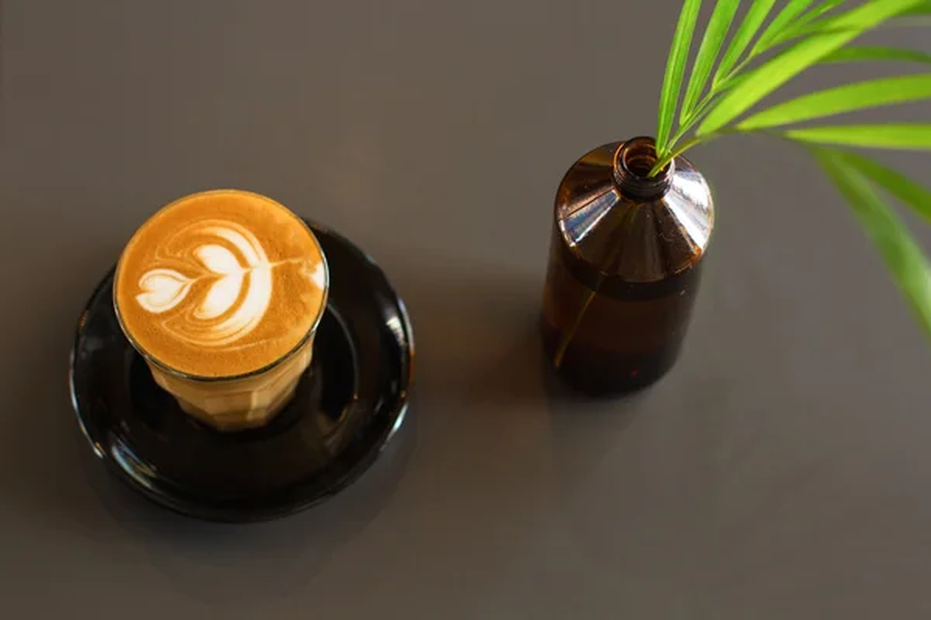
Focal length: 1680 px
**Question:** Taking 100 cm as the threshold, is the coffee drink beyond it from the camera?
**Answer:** Nope

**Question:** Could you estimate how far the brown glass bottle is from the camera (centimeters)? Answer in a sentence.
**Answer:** The z-distance from the camera to the brown glass bottle is 64.3 cm.

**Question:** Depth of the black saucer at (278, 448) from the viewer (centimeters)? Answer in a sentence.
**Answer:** The range from the camera to the black saucer at (278, 448) is 71.9 cm.

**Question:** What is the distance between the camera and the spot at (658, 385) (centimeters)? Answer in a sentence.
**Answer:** In this image, the depth of the spot at (658, 385) is roughly 74.3 cm.

